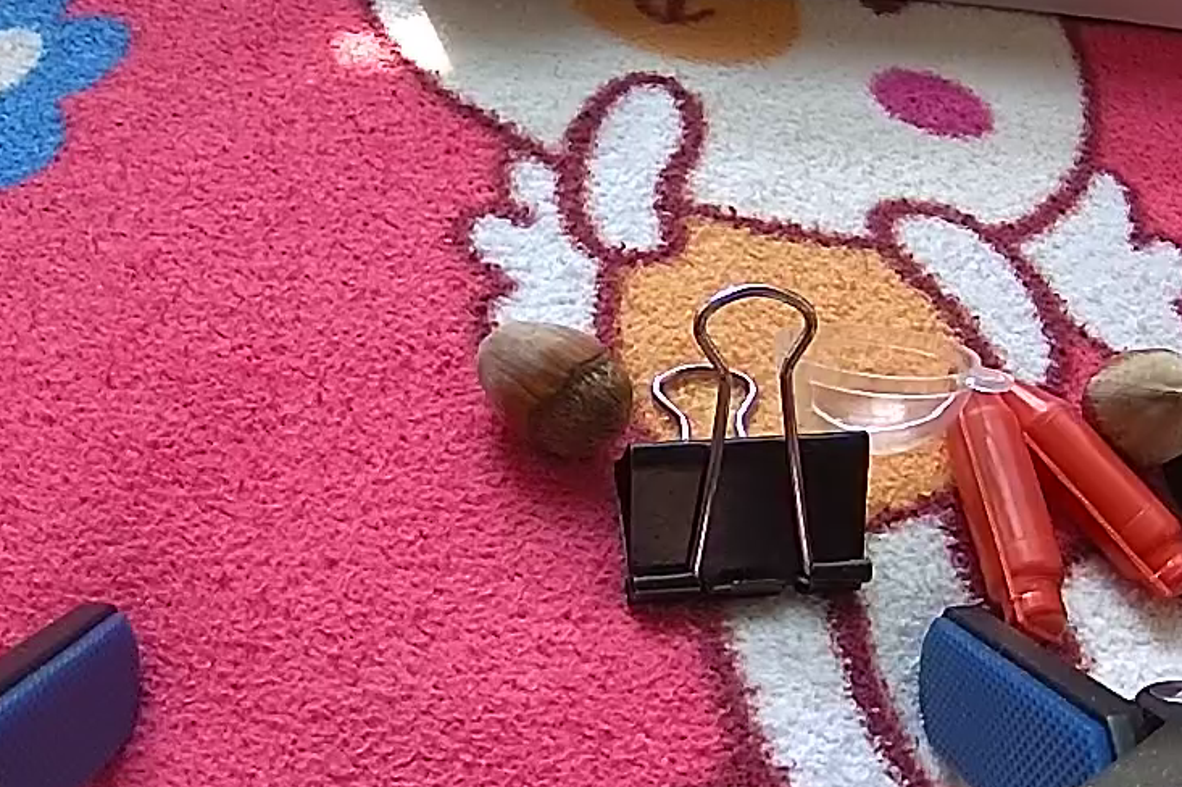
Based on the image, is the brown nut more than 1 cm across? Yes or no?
yes
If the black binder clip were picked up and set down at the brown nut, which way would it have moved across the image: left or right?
left
